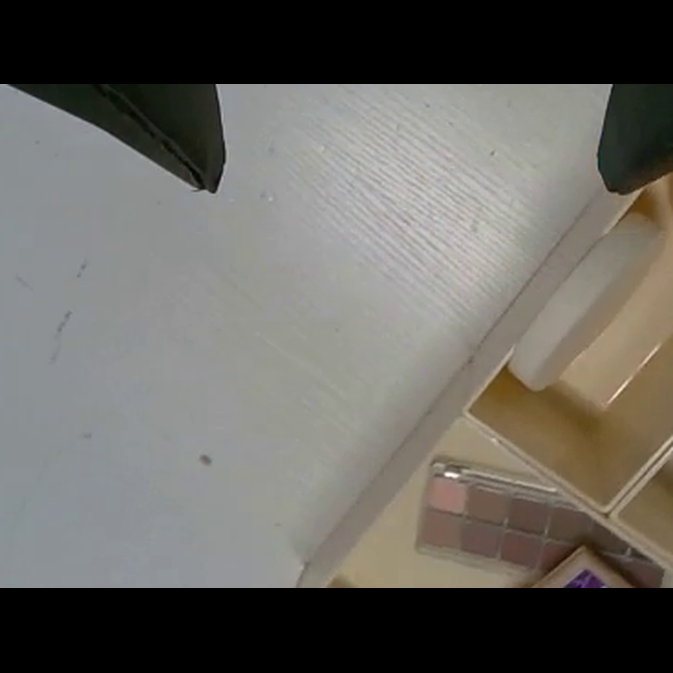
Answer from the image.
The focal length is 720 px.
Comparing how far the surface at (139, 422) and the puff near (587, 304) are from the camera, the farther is the surface at (139, 422).
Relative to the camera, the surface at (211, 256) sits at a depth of fifteen inches.
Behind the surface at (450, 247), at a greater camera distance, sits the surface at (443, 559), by two inches.
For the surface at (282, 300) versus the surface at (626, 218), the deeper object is the surface at (282, 300).
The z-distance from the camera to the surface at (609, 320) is thirteen inches.
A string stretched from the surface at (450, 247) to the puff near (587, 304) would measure four inches.
